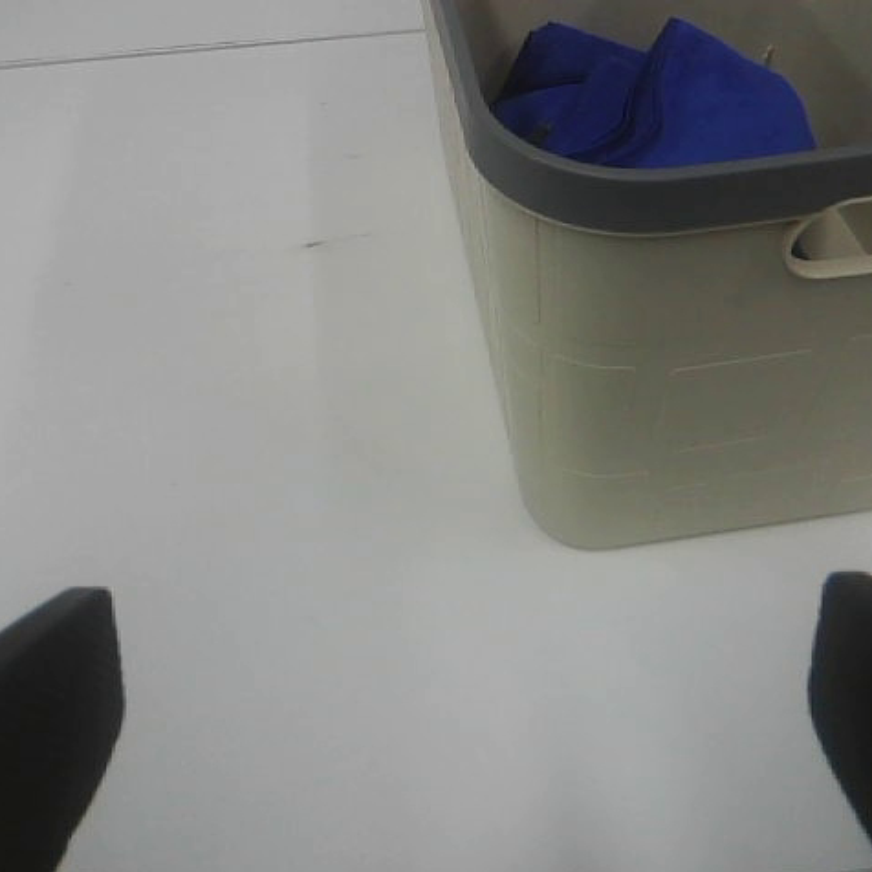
[request] The gripper tips — how far from the blue cloth @ (662, 92)?
[reply] roughly 41.0 cm
